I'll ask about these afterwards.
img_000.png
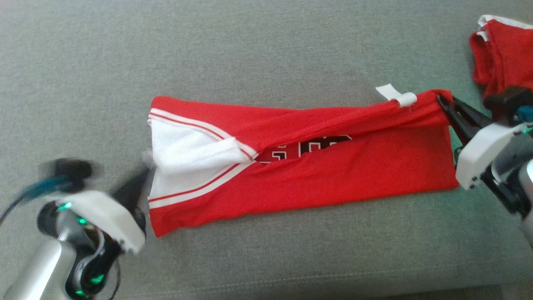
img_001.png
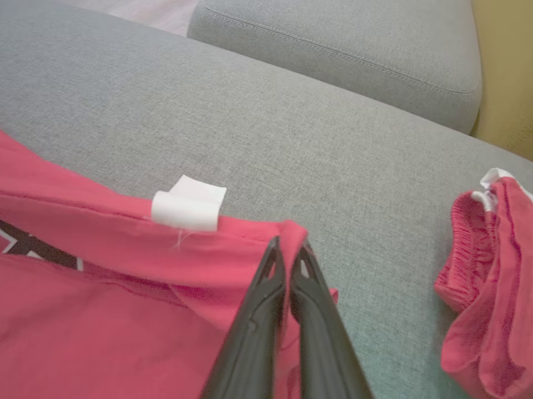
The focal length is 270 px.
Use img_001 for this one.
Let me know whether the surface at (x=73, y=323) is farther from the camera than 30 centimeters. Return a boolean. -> false
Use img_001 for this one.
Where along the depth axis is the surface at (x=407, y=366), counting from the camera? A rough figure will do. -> 14 centimeters
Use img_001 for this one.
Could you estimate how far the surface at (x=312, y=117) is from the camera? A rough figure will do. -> 27 centimeters
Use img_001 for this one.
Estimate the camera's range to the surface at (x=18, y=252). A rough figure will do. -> 16 centimeters
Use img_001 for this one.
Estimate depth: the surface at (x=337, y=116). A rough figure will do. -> 28 centimeters
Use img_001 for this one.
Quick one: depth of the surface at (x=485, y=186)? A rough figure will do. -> 18 centimeters
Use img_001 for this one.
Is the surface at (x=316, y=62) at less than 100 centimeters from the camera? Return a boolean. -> true
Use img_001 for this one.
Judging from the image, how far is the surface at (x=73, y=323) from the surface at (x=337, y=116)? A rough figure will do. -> 26 centimeters
